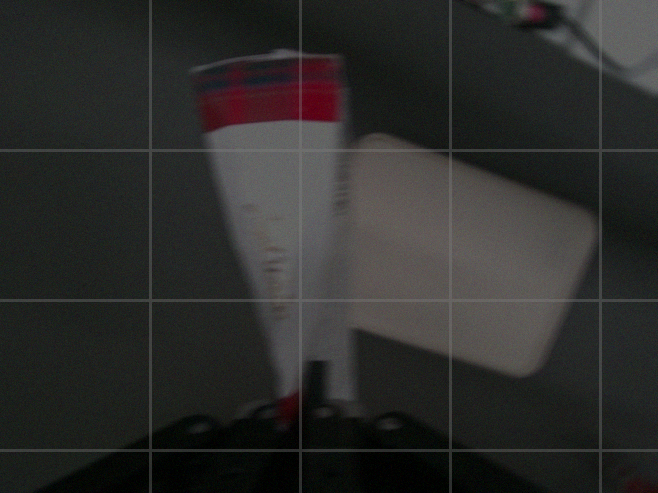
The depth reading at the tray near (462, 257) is 57.5 cm.
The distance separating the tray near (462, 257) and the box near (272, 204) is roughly 50.7 cm.
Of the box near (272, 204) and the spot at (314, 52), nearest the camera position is the box near (272, 204).
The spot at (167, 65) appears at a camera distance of 50.2 cm.
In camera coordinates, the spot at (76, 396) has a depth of 57.1 cm.
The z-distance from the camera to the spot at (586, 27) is 53.1 cm.
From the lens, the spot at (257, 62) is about 10.9 cm away.
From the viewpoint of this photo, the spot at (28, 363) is 55.7 cm away.
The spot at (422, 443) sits 10.1 cm from the camera.
